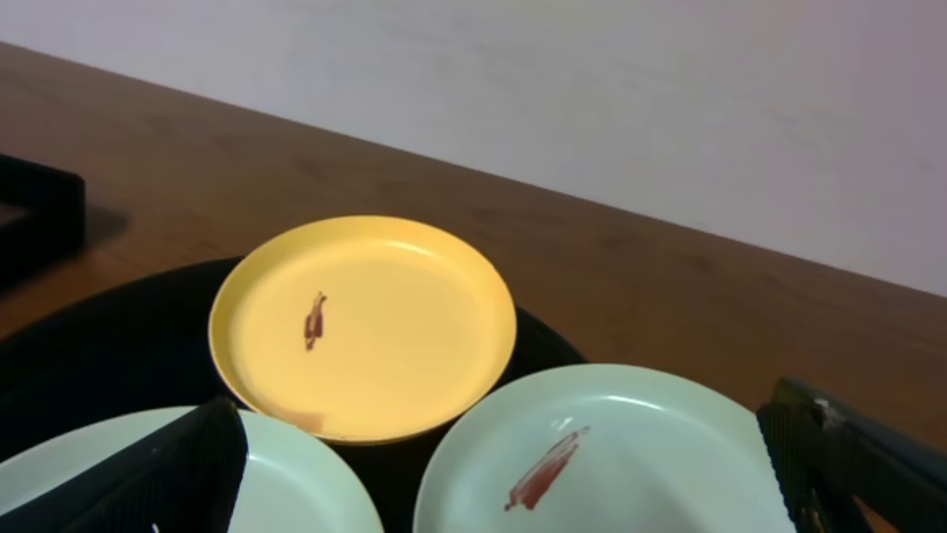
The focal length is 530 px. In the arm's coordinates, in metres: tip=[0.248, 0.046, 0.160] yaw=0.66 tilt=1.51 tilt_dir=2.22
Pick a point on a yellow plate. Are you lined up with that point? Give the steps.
Yellow plate: at (364, 321)
Going straight down, the gripper lands: below the image
Offset right in the image ≈ -0.059 m
Offset up in the image ≈ 0.211 m
Image right, in the arm's axes = (cos(yaw), sin(yaw)) = (cos(0.66), sin(0.66)) = (0.790, 0.613)
Image up, in the arm's axes = (-sin(yaw), cos(yaw)) = (-0.613, 0.790)
Move = offset right * image right + offset up * image up = -0.059 * (0.790, 0.613) + 0.211 * (-0.613, 0.790) = (-0.176, 0.131) m
Goal = tip + move = (0.248, 0.046) + (-0.176, 0.131) = (0.072, 0.177) m
Distance to move = sqrt((-0.176)^2 + 0.131^2) = 0.219 m
Lined up (within 0.02 m)? 0.219 >= 0.02, so no
